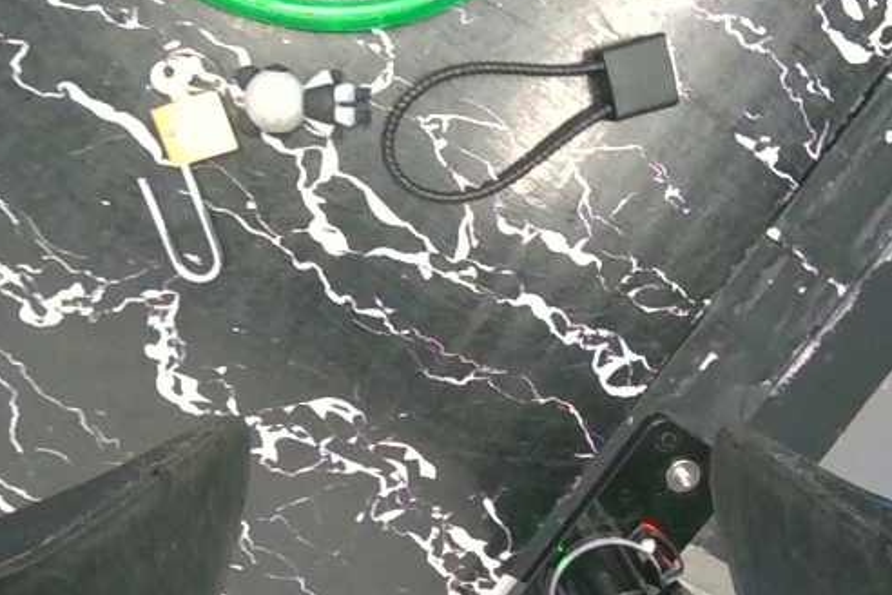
How far are you from the panda charm seen at (285, 104)? Measure from the fingertips. Answer: approx 240 mm
